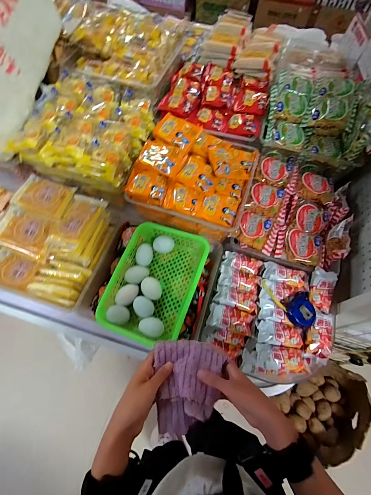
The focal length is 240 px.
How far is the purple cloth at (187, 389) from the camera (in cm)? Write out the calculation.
Opposite edges: (183, 339), (183, 435)
True size ≈ 14.8 cm
Apparent size = 435 - 339 = 96 px
Depth = focal length × true size / apparent size = 240 × 14.8 / 96 = 37.0 cm
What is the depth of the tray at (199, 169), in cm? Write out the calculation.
Opposite edges: (136, 159), (244, 205)
True size ≈ 32.3 cm
Apparent size = √((244 - 136)² + (205 - 159)²) = 117 px
Depth = focal length × true size / apparent size = 240 × 32.3 / 117 = 66.3 cm
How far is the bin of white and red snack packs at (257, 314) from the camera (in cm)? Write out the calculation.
Opposite edges: (203, 301), (334, 337)
True size ≈ 33.8 cm
Apparent size = √((334 - 203)² + (337 - 301)²) = 136 px
Depth = focal length × true size / apparent size = 240 × 33.8 / 136 = 59.6 cm
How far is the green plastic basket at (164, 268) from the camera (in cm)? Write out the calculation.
Opposite edges: (173, 228), (130, 339)
True size ≈ 29.0 cm
Apparent size = √((173 - 130)² + (339 - 228)²) = 119 px
Depth = focal length × true size / apparent size = 240 × 29.0 / 119 = 58.5 cm
